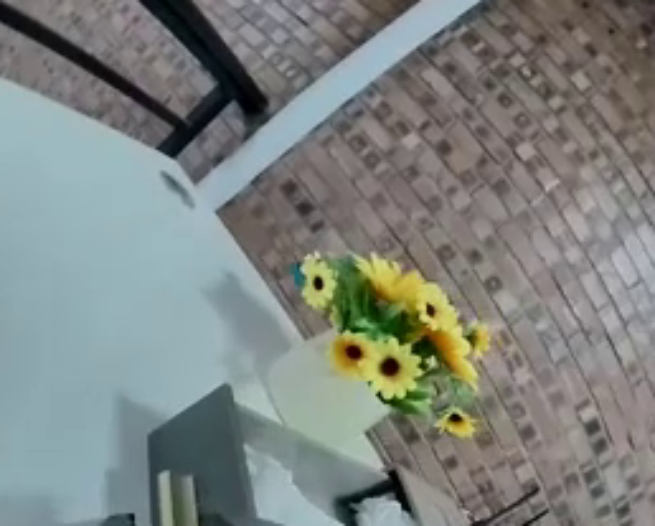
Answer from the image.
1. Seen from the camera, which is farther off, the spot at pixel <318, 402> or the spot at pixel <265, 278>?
spot at pixel <265, 278>
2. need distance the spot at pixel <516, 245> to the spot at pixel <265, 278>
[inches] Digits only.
29.0
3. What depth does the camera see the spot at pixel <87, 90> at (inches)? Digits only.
53.2
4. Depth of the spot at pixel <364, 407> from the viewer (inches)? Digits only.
12.1
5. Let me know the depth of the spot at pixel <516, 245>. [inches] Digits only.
44.9
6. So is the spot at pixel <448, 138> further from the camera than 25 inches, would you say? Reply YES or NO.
YES
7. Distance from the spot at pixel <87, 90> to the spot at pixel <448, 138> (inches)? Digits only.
53.2
